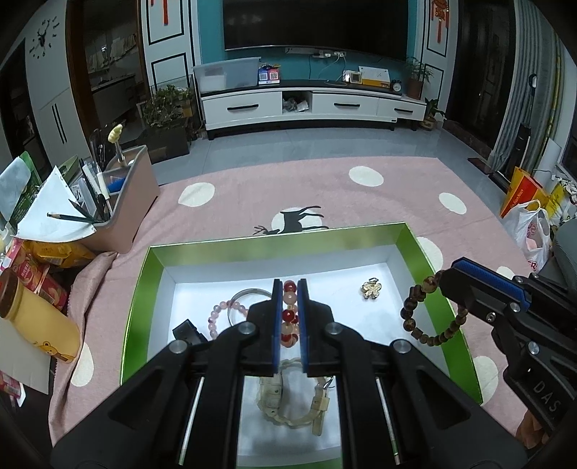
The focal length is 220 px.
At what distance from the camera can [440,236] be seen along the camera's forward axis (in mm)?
300

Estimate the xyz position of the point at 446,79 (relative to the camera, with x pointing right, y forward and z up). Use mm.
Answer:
(1863, 1646, 1754)

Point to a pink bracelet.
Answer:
(215, 316)

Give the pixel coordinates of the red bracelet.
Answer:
[290,317]

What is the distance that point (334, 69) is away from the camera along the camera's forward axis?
5.255 feet

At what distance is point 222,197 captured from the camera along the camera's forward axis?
14.41 inches

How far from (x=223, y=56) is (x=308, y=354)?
2.04 metres

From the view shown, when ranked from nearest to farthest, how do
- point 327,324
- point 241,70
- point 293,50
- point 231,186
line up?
1. point 327,324
2. point 231,186
3. point 241,70
4. point 293,50

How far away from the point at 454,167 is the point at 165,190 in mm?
1960

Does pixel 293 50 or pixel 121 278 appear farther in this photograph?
pixel 293 50

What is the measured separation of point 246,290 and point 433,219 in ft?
1.06

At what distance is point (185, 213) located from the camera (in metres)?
0.34

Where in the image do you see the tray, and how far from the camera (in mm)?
(216, 249), 208 mm

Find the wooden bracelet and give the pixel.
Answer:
(429, 314)

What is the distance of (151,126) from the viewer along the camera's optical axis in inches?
55.81

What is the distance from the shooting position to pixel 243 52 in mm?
1382

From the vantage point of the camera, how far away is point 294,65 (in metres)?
1.54

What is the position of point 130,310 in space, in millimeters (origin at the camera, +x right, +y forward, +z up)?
(-136, 146, -70)

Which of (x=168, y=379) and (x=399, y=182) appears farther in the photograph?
(x=399, y=182)

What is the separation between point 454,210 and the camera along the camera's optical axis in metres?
0.34

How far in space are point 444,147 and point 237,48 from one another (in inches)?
82.30
